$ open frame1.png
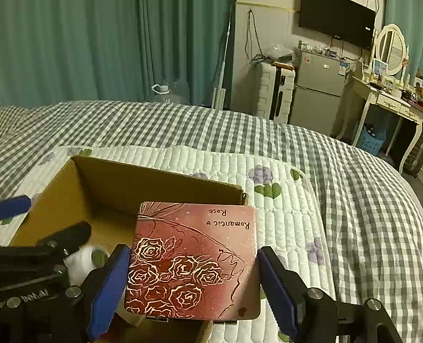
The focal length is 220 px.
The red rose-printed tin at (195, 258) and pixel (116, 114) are 515 mm apart.
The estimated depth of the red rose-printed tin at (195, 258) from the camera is 106 mm.
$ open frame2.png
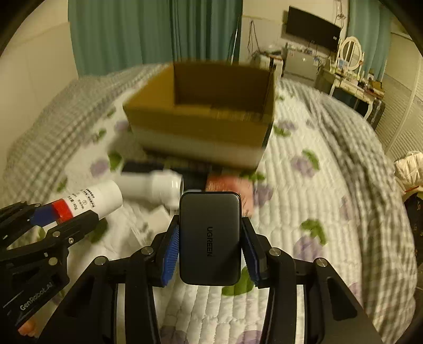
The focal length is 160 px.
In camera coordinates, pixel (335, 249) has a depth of 166 mm.
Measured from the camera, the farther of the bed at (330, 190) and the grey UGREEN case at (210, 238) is the bed.
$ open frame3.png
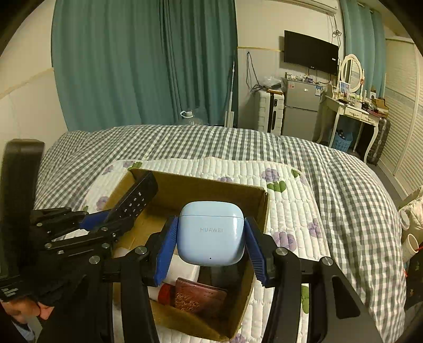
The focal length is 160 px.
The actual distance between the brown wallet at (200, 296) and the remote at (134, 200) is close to 154 mm.
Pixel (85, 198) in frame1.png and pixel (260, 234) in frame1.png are 255 mm apart.
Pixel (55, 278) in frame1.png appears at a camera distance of 83 mm.
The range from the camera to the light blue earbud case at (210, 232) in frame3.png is 106 mm.
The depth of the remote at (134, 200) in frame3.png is 183 mm.
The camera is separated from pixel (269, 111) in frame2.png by 218 mm.
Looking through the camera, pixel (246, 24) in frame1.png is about 1676 mm away.
